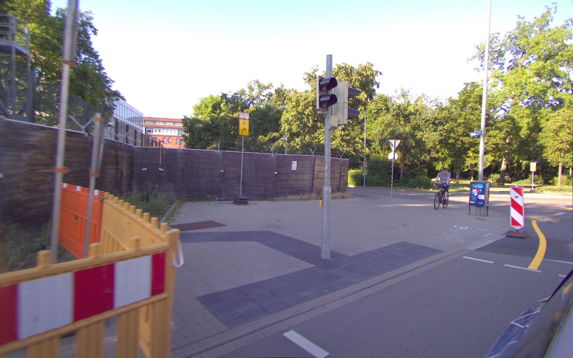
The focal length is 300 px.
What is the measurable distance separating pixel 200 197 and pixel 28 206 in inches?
296

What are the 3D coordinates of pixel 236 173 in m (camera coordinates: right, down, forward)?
(-2.03, -0.09, 13.16)

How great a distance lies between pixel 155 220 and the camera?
753 cm

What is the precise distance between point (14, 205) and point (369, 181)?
3374cm

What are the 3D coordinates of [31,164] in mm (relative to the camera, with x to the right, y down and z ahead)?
(-4348, -188, 5123)

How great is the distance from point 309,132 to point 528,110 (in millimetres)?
31193

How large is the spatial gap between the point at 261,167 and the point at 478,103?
29.3 m

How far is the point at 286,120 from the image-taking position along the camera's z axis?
17417 mm

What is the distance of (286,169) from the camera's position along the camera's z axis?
14.3 meters

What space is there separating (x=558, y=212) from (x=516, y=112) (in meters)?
28.8

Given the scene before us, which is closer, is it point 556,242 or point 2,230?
point 2,230

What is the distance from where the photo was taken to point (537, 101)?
36.8 m

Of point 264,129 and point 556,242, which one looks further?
point 264,129

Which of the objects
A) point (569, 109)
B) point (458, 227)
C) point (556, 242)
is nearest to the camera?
point (556, 242)

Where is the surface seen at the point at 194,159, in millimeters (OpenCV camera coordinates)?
(-3679, -662, 12412)

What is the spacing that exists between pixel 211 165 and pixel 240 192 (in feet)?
5.47

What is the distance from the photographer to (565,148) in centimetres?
3100

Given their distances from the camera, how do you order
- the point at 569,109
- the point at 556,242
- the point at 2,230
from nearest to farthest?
the point at 2,230, the point at 556,242, the point at 569,109

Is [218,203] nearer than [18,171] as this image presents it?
No

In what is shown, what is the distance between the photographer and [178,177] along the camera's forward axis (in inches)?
479

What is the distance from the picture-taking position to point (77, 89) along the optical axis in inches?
103

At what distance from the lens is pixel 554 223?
383 inches

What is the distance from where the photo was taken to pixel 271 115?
26.6m
